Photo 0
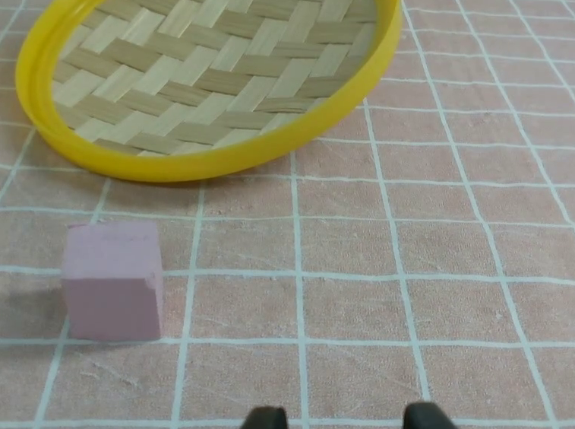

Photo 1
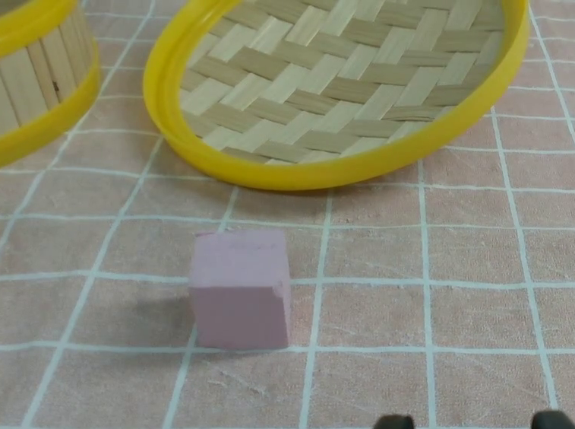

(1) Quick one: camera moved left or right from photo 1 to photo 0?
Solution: right
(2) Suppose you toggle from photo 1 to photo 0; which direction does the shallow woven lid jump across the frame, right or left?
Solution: left
